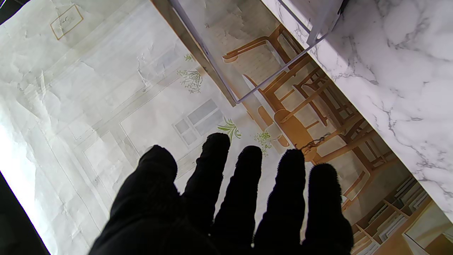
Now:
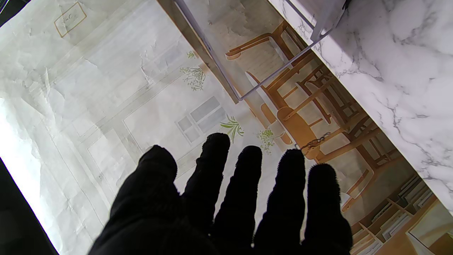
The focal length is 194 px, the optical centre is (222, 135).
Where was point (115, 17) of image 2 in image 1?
[112, 20]
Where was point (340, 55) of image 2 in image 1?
[336, 59]
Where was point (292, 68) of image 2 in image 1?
[289, 71]
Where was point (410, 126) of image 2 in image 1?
[404, 128]
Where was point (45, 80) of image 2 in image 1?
[41, 83]
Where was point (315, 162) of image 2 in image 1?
[313, 164]
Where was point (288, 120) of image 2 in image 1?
[285, 123]
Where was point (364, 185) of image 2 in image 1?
[361, 186]
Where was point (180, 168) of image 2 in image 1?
[179, 169]
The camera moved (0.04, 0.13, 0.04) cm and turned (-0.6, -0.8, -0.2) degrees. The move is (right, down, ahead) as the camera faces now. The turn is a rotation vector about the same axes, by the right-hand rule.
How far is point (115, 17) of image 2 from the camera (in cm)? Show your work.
Same point in image 1: (112, 20)
Lens distortion: small
With the camera's turn undone = (112, 20) rotated by (0.6, 0.8, 0.2) degrees = (115, 18)
Disparity in y = 18 - 17 = 1 px, too small to triangulate
Estimated depth: about 69.4 cm
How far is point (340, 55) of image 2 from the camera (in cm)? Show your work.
Same point in image 1: (336, 59)
Lens distortion: small
With the camera's turn undone = (336, 59) rotated by (0.6, 0.8, 0.2) degrees = (340, 56)
Disparity in y = 56 - 55 = 1 px, too small to triangulate
Estimated depth: about 31.4 cm
